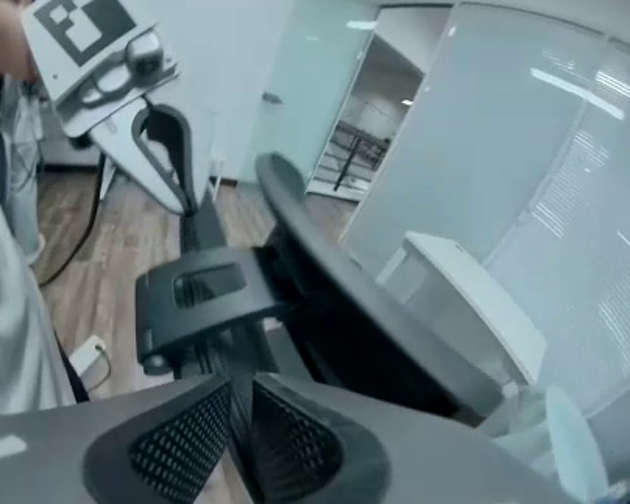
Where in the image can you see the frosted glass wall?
[624, 180]

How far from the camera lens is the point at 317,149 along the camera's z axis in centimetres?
282.6

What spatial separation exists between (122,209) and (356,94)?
2966mm

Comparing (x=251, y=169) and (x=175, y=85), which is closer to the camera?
(x=175, y=85)

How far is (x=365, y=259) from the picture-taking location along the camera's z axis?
2.148 m

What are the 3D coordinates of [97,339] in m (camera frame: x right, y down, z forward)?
(-0.942, 0.396, 0.715)

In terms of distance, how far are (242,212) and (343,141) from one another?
1.976m

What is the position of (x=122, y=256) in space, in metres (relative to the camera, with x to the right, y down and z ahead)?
(-1.190, 0.019, 1.152)

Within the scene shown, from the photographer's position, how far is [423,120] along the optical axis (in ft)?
5.611

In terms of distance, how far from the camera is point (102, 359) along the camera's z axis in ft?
2.250

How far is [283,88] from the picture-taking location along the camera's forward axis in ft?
7.052

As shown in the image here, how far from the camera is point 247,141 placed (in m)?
2.341

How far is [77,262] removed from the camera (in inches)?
36.77

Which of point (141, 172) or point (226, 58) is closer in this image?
point (141, 172)

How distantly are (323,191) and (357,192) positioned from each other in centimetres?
84.1

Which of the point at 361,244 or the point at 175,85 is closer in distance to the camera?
the point at 175,85

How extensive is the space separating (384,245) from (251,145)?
1.707m

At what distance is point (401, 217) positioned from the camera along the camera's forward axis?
1902 mm
